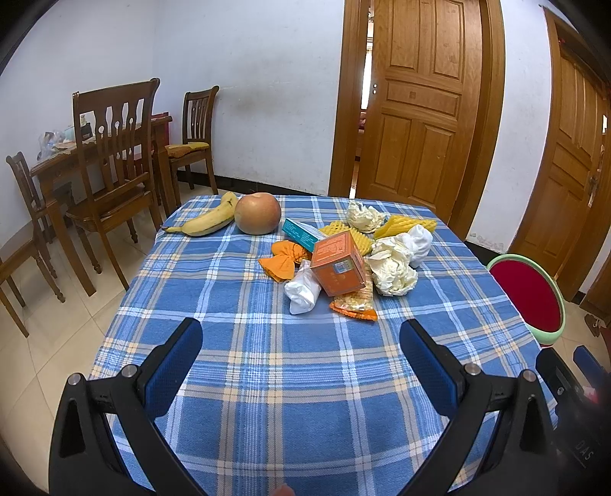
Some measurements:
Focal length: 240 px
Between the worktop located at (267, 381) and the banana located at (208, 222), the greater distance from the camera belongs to the banana.
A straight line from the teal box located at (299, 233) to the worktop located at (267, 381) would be 19 centimeters long.
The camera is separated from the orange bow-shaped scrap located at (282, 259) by 29 centimeters.
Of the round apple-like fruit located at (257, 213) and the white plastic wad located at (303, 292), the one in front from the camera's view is the white plastic wad.
